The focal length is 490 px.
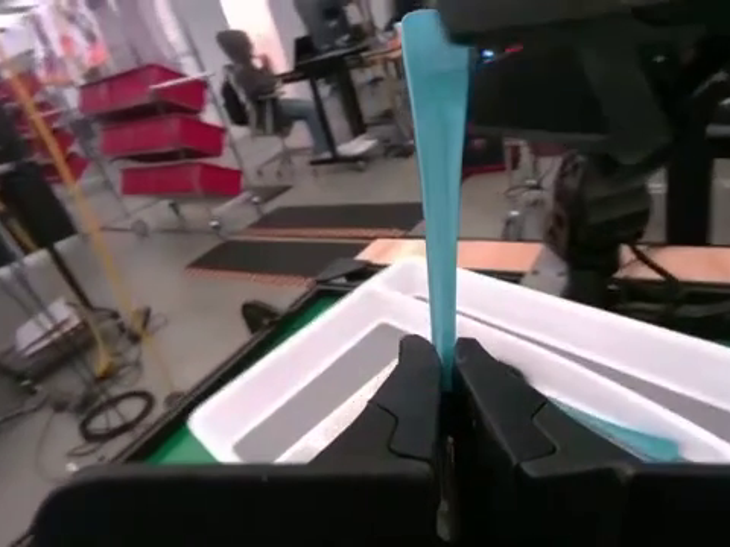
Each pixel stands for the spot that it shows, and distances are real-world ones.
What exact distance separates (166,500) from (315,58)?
4.437 m

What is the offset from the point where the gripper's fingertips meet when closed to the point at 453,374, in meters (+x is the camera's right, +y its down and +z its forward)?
(-0.003, -0.002, -0.020)

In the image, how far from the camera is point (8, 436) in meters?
2.180

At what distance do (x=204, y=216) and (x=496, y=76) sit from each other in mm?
4412

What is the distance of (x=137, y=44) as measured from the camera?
3962 mm

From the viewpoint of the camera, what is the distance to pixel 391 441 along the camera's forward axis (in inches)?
2.44

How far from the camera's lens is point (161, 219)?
4.583 metres

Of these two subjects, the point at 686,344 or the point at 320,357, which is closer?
the point at 686,344

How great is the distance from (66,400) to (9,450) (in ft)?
0.872

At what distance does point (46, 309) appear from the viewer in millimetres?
2698

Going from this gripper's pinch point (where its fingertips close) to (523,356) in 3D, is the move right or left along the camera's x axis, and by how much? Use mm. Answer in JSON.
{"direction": "right", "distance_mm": 120}

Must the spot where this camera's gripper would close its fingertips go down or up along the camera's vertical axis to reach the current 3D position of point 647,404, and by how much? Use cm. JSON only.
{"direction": "down", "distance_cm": 7.7}

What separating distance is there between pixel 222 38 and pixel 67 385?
2.991 meters

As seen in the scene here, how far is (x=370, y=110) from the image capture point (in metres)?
4.536

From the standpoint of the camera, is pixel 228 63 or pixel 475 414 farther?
pixel 228 63

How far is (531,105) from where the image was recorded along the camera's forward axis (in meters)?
0.146

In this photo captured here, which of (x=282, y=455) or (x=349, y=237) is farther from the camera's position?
(x=349, y=237)

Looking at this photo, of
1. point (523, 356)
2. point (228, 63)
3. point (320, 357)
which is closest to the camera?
point (523, 356)

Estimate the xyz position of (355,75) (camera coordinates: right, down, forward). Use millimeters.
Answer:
(-80, -1771, 4417)

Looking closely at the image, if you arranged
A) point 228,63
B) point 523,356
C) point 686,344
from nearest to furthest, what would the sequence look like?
point 686,344, point 523,356, point 228,63

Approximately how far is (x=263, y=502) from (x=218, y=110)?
179.49 inches

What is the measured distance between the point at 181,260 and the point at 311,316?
3.120 m

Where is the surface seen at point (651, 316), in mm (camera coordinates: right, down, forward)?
(275, 42, 449)

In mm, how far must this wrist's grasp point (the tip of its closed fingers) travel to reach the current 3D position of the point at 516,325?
377

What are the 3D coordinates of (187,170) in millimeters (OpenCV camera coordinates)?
(-1221, -713, 3524)

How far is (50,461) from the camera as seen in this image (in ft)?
6.381

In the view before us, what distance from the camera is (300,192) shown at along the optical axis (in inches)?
165.53
